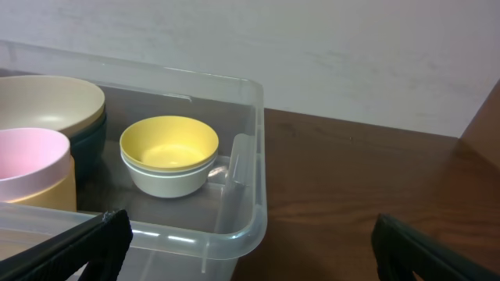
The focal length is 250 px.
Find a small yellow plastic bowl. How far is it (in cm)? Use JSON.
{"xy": [169, 144], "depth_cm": 35.5}
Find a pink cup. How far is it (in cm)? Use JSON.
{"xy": [35, 160], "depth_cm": 23.5}
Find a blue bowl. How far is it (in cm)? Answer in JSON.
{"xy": [87, 148], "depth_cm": 28.5}
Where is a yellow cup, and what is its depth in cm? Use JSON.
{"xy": [56, 197], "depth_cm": 20.1}
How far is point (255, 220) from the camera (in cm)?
14.9
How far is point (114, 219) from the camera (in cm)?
8.6
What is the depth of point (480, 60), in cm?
53.2
